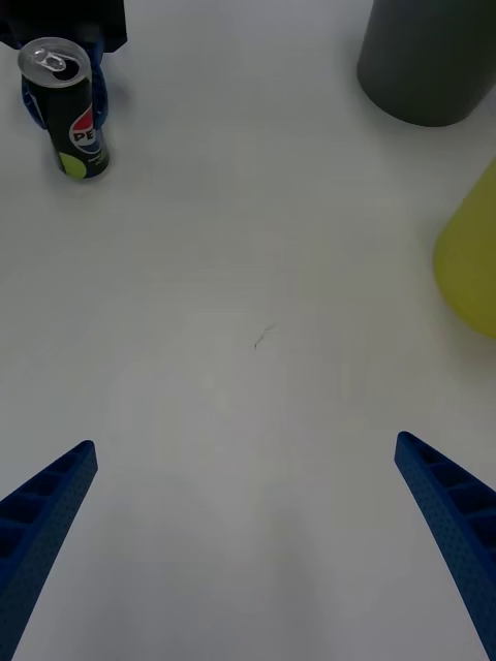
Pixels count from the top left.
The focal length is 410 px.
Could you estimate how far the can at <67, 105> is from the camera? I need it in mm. 320
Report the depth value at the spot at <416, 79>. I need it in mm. 444
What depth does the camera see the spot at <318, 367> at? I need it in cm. 35.3
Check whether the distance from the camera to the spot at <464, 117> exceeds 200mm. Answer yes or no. Yes
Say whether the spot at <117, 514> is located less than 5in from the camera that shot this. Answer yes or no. No
